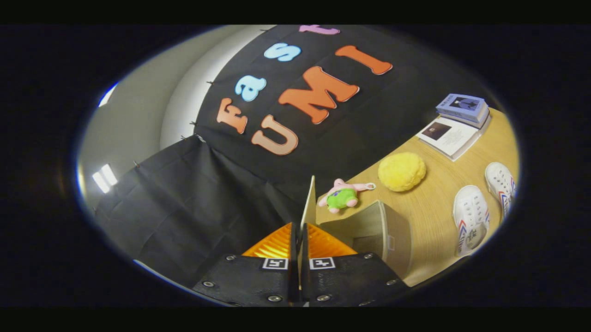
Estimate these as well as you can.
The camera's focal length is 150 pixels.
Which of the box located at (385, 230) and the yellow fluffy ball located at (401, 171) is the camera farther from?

It's the yellow fluffy ball.

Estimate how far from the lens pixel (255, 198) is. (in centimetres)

108.1 centimetres.

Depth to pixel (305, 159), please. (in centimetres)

98.2 centimetres, roughly.

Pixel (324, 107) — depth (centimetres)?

Pixel (324, 107) sits about 73.1 centimetres away.

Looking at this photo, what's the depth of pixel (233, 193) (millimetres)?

I'd estimate 963 millimetres.

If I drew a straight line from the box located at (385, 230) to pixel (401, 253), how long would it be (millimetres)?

Somewhere around 91 millimetres.

